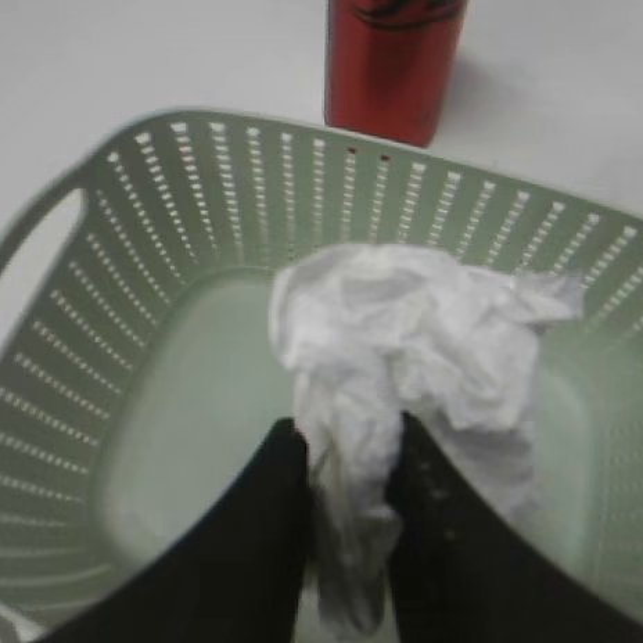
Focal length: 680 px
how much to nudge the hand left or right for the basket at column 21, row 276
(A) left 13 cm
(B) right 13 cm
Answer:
A
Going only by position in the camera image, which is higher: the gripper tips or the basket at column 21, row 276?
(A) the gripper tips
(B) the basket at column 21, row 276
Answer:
B
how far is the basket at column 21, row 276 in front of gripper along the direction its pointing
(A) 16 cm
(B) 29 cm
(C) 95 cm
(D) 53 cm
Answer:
A
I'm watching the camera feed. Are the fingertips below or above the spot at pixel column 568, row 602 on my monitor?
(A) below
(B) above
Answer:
B
